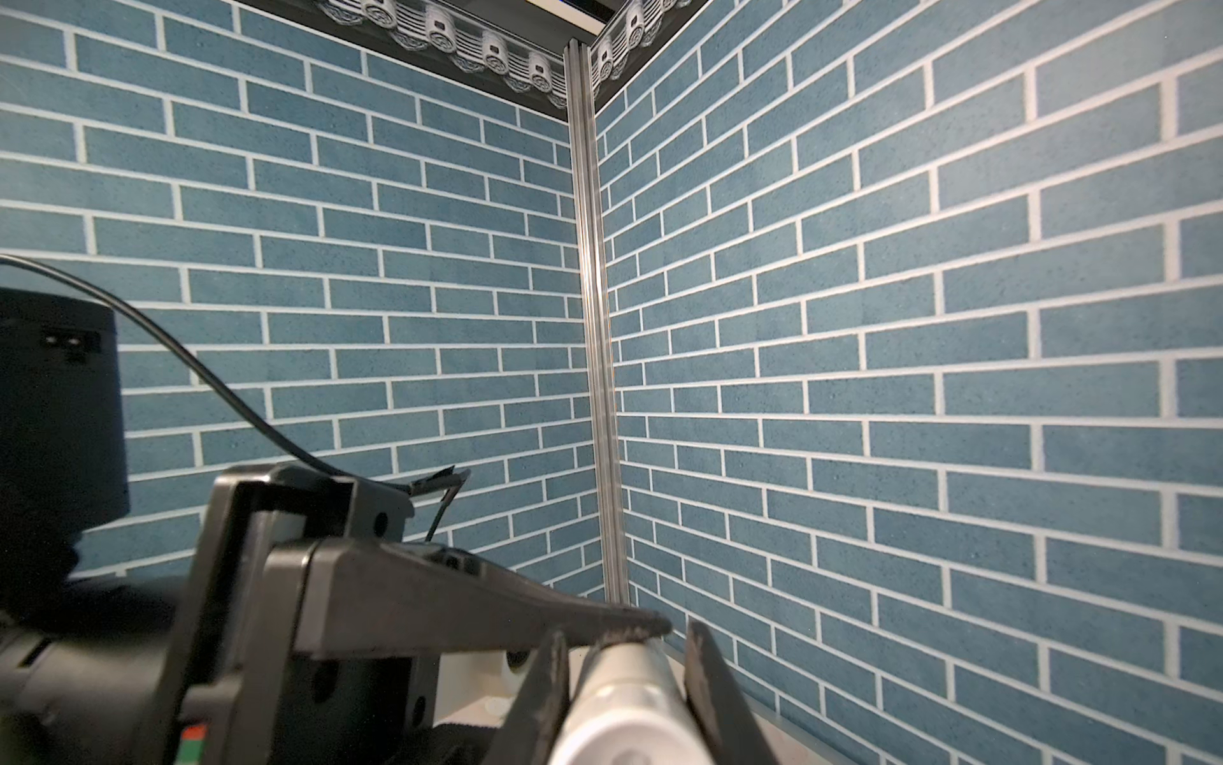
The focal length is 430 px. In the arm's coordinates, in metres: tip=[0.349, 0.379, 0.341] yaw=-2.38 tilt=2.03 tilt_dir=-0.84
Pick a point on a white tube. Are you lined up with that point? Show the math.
White tube: at (629, 702)
Going straight down, the gripper lands at: (617, 651)
Gap right in the picture ≈ 0.003 m
Gap up in the picture ≈ -0.028 m
Picture right, in the arm's axes = (cos(yaw), sin(yaw)) = (cos(-2.38), sin(-2.38)) = (-0.724, -0.690)
Picture up, in the arm's axes = (-sin(yaw), cos(yaw)) = (0.690, -0.724)
Move = gap right × picture right + gap up × picture up = 0.003 × (-0.724, -0.690) + (-0.028) × (0.690, -0.724) = (-0.021, 0.018) m
Target = tip + move = (0.349, 0.379) + (-0.021, 0.018) = (0.328, 0.397) m
Length of the move = √((-0.021)² + 0.018²) = 0.028 m
Lined up (within 0.02 m)? 0.028 ≥ 0.02, so no
